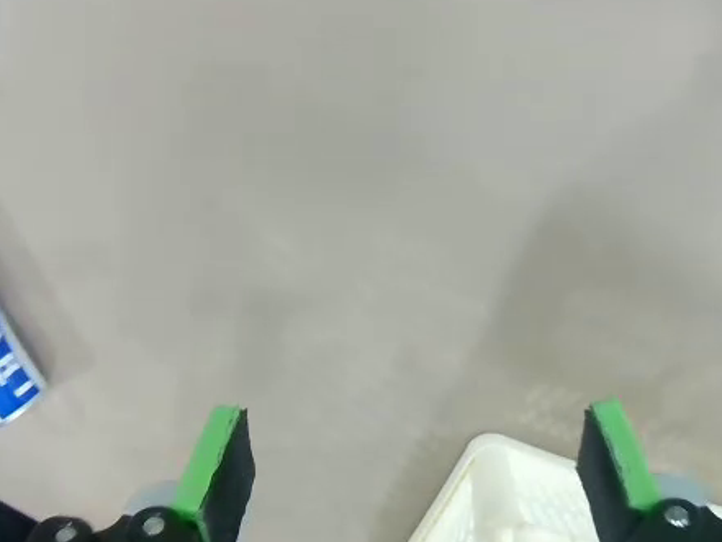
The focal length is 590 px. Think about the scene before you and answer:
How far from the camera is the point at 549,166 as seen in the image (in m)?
0.306

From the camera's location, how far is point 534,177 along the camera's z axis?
30.9 cm

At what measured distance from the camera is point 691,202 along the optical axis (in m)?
0.305

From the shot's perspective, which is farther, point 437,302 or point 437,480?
point 437,480

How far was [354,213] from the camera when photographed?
1.056ft

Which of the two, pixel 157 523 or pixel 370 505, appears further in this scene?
pixel 370 505

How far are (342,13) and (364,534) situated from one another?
338mm

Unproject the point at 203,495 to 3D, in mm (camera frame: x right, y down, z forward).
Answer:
(-29, 42, 103)

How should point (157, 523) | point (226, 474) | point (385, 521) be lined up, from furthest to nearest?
point (385, 521) → point (226, 474) → point (157, 523)

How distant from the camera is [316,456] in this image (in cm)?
37.5

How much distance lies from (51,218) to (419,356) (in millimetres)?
242

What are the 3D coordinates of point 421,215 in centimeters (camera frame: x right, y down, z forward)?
(3.3, -3.0, 32.0)

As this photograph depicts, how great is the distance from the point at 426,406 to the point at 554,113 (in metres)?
0.188

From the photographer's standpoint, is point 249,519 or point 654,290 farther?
point 249,519

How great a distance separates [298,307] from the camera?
0.342m

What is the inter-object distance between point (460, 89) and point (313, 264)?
125 mm

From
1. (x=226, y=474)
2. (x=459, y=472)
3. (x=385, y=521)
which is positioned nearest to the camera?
(x=226, y=474)

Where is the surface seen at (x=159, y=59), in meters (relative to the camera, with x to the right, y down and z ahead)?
(-0.112, -0.116, 0.301)

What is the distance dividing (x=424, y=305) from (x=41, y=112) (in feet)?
0.842

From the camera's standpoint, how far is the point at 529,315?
1.095 feet

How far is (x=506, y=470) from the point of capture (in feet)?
1.076

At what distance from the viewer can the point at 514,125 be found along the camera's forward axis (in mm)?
300

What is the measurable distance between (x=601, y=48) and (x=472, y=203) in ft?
0.365
